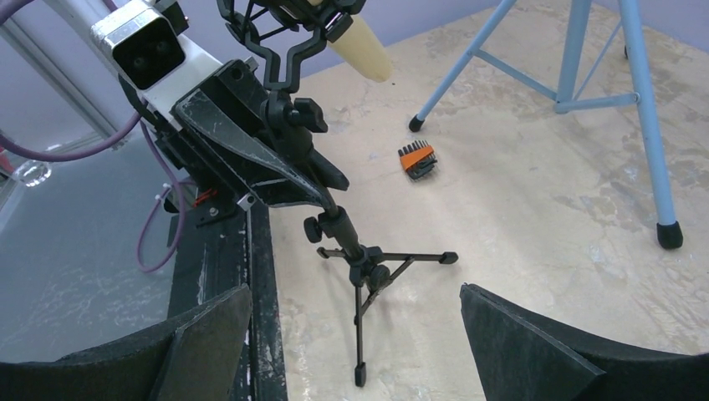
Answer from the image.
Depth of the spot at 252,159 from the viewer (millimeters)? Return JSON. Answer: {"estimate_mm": 246}
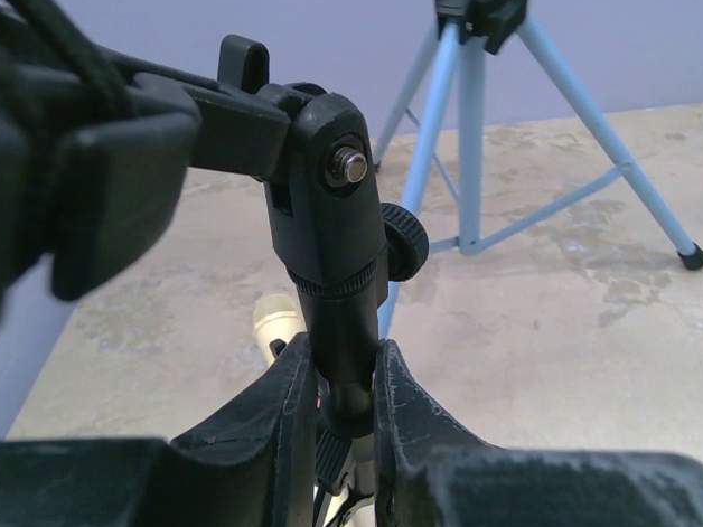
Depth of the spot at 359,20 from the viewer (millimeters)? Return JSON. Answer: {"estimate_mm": 570}
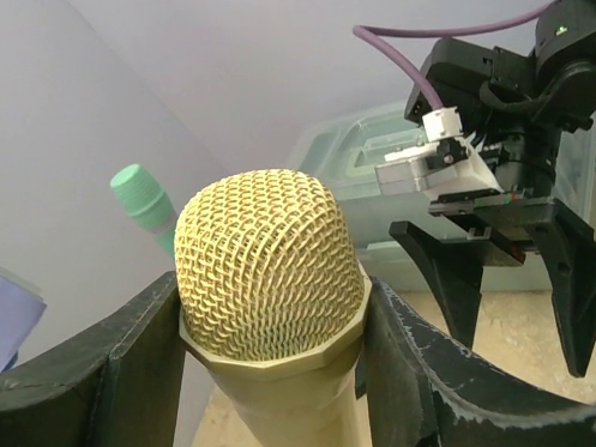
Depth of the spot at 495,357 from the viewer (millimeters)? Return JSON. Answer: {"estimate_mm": 630}
